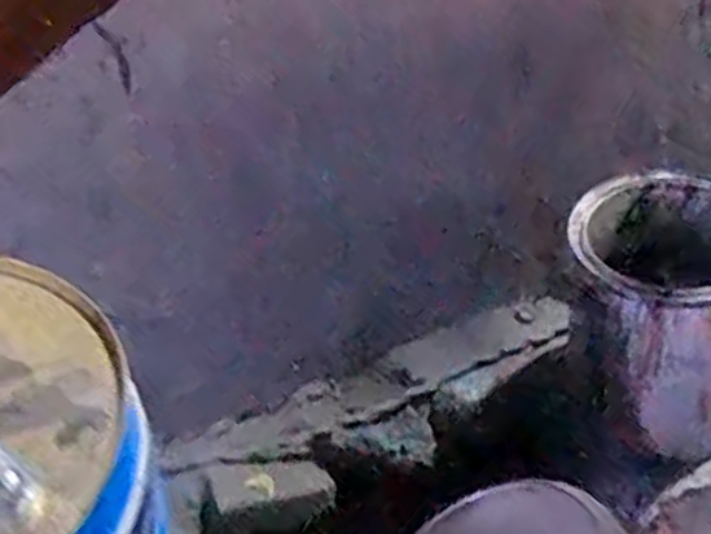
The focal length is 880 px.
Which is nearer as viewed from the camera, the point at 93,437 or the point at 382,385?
the point at 93,437

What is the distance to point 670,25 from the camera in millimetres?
754

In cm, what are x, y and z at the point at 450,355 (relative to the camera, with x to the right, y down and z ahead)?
(9.6, 9.0, 89.3)

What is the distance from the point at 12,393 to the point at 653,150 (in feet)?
1.91

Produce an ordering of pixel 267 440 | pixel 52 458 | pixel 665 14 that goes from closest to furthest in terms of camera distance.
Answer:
1. pixel 52 458
2. pixel 665 14
3. pixel 267 440

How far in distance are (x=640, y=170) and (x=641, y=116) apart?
0.05 m

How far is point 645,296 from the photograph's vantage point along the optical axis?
666 millimetres

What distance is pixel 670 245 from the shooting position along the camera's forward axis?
0.78m

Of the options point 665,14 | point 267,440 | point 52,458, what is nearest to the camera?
point 52,458

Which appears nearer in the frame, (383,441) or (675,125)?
(675,125)

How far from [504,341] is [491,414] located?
7.4 cm

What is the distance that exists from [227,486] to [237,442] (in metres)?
0.04

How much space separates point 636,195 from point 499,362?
8.66 inches

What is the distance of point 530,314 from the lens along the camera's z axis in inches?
34.96

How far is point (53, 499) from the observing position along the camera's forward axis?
41.8 cm

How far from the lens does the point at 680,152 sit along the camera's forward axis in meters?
0.79

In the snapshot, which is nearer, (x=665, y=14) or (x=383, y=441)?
(x=665, y=14)

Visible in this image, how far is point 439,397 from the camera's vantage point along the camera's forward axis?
0.89 m

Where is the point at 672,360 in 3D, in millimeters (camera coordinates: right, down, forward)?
(256, 76, 702)

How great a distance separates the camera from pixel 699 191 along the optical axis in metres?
0.78

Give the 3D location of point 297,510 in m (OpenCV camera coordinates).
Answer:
(-0.056, 0.235, 0.863)

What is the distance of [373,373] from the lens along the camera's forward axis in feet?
2.90

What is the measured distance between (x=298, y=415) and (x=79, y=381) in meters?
0.43
